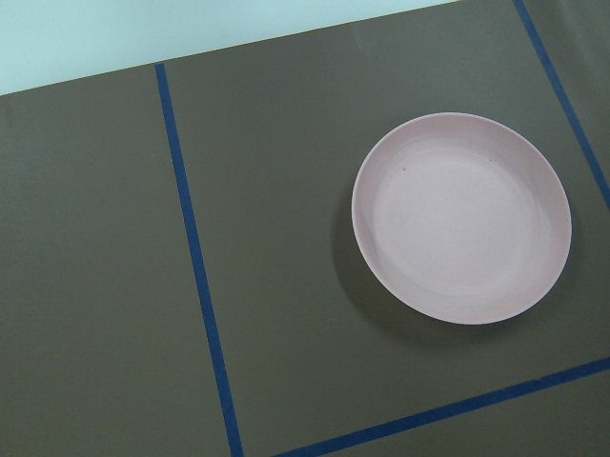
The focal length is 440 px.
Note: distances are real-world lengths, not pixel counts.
straight-line distance the spot at (181, 276) to the spot at (461, 75): 0.35 m
distance camera to the spot at (278, 75): 0.46 m
distance from camera to the spot at (457, 266): 0.41 m
distance from camera to the spot at (461, 75): 0.47 m
range the spot at (443, 160) to the spot at (278, 75): 0.19 m
line length the spot at (457, 266) to the spot at (237, 301): 0.21 m
the spot at (272, 262) distance to camera: 0.41 m
